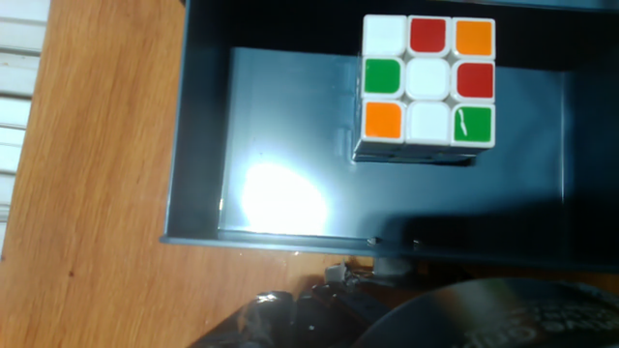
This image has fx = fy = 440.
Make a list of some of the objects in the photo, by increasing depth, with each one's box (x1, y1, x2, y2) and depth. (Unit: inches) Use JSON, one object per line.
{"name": "rubik's cube", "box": [354, 14, 496, 162], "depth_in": 7.7}
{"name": "dark metal tray", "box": [162, 0, 619, 272], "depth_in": 9.8}

